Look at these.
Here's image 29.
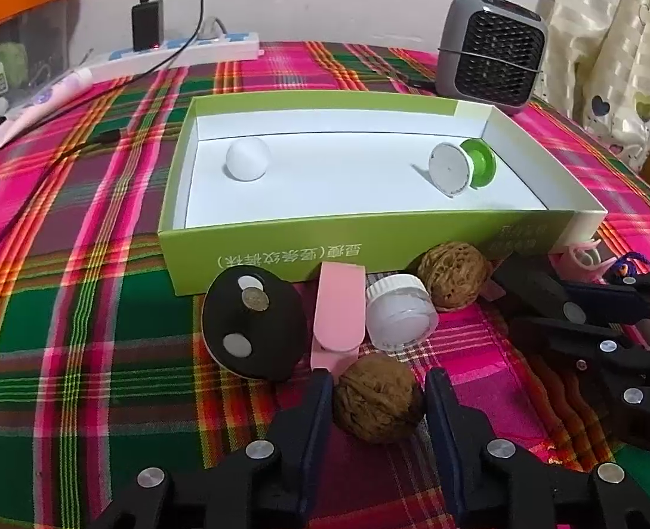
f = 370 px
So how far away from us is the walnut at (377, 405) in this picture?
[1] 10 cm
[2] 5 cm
[1] 10 cm
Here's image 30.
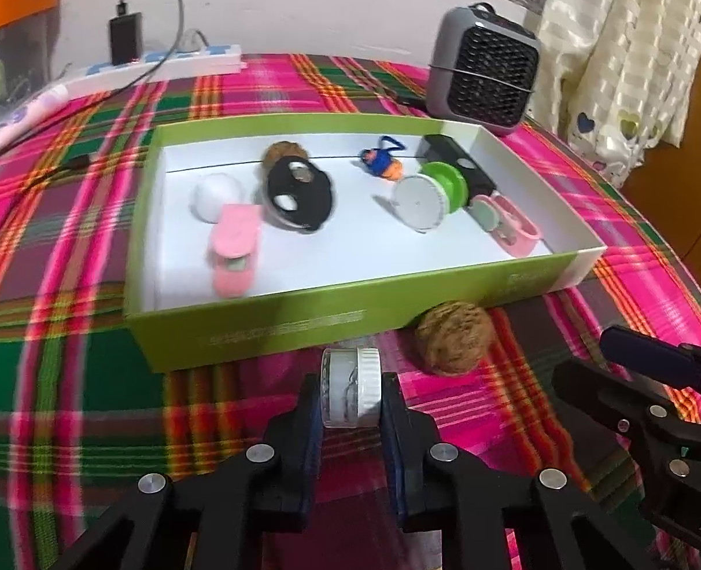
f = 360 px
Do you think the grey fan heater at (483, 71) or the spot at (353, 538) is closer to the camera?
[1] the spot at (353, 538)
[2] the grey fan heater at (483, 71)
[1] the spot at (353, 538)
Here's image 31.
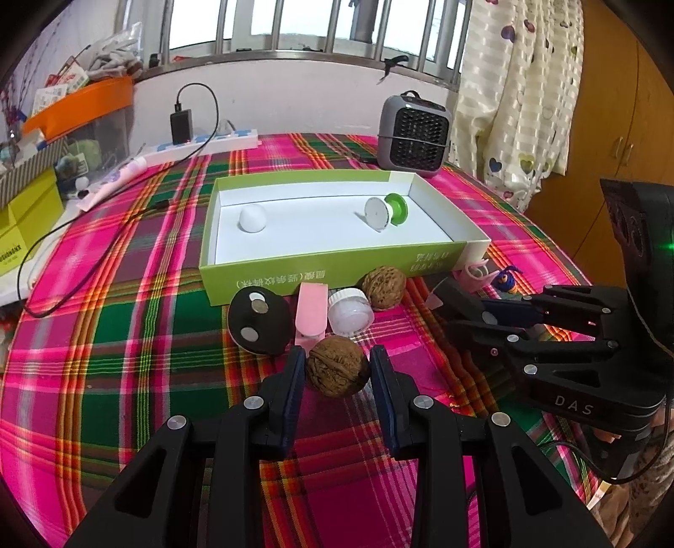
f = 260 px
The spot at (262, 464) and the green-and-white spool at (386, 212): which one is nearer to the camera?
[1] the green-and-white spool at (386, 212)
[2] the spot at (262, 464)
[2] the spot at (262, 464)
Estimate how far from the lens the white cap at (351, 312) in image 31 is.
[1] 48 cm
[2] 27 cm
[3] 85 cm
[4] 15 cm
[4] 15 cm
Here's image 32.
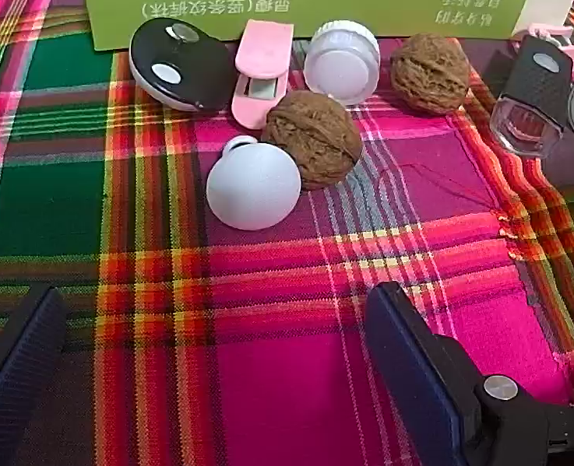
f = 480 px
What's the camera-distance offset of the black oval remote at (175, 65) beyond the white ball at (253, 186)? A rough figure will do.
2 cm
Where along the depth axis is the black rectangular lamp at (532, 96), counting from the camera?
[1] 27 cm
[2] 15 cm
[2] 15 cm
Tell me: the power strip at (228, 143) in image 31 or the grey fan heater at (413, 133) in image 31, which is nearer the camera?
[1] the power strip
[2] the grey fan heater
[2] the grey fan heater
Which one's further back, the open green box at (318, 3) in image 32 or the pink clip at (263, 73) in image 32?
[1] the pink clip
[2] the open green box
[2] the open green box
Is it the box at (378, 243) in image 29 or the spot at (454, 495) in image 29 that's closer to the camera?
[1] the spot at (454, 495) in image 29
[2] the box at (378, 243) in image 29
[1] the spot at (454, 495) in image 29
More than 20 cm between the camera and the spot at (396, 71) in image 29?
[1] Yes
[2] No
[1] Yes
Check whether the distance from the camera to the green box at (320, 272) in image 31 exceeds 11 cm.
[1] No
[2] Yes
[2] Yes
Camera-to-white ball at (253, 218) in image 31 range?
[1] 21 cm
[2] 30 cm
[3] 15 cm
[1] 21 cm
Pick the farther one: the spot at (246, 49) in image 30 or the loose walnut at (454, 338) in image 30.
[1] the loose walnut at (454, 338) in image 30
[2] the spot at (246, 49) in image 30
[2] the spot at (246, 49) in image 30
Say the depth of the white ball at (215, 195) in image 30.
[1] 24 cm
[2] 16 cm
[2] 16 cm
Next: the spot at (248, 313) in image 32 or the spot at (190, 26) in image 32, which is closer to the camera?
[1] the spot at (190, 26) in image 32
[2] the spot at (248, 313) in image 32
[2] the spot at (248, 313) in image 32
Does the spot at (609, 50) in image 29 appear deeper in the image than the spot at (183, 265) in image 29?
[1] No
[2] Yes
[2] Yes
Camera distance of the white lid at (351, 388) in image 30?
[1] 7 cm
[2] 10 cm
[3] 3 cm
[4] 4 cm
[2] 10 cm
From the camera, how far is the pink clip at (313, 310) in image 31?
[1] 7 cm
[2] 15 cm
[2] 15 cm
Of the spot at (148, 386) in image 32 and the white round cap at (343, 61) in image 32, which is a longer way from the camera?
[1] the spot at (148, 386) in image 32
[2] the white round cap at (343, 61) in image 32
[2] the white round cap at (343, 61) in image 32
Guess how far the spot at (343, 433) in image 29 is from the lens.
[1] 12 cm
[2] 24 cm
[1] 12 cm
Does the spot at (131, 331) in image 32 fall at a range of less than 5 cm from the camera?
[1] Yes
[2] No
[2] No
